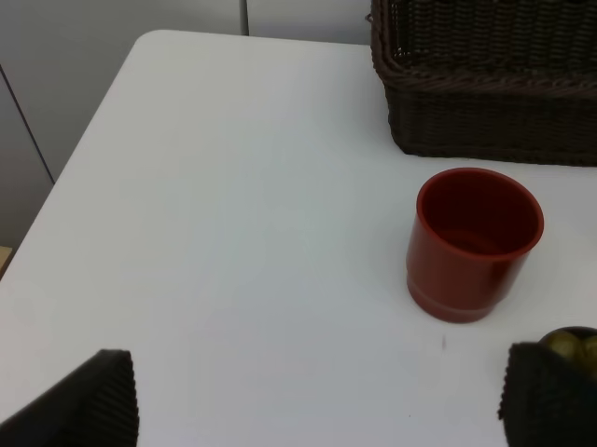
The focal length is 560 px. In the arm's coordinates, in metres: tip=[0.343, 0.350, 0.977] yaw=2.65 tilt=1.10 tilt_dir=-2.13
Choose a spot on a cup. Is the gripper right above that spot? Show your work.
Cup: pixel (475, 242)
Spot straight below the gripper: below the image
Error right in the image ≈ 0.156 m
Error up in the image ≈ 0.213 m
Image right, in the arm's axes = (cos(yaw), sin(yaw)) = (cos(2.65), sin(2.65)) = (-0.882, 0.472)
Image up, in the arm's axes = (-sin(yaw), cos(yaw)) = (-0.472, -0.882)
Move = error right × image right + error up × image up = 0.156 × (-0.882, 0.472) + 0.213 × (-0.472, -0.882) = (-0.238, -0.114) m
Goal = tip + move = (0.343, 0.350) + (-0.238, -0.114) = (0.105, 0.236) m
Distance to move = √((-0.238)² + (-0.114)²) = 0.264 m
Lined up (within 0.02 m)? 0.264 ≥ 0.02, so no
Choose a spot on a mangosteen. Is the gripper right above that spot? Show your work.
Mangosteen: pixel (571, 345)
Spot straight below the gripper: below the image
Error right in the image ≈ 0.180 m
Error up in the image ≈ 0.108 m
Image right, in the arm's axes = (cos(yaw), sin(yaw)) = (cos(2.65), sin(2.65)) = (-0.882, 0.472)
Image up, in the arm's axes = (-sin(yaw), cos(yaw)) = (-0.472, -0.882)
Move = error right × image right + error up × image up = 0.180 × (-0.882, 0.472) + 0.108 × (-0.472, -0.882) = (-0.210, -0.010) m
Goal = tip + move = (0.343, 0.350) + (-0.210, -0.010) = (0.133, 0.340) m
Distance to move = √((-0.210)² + (-0.010)²) = 0.210 m
Lined up (within 0.02 m)? 0.210 ≥ 0.02, so no
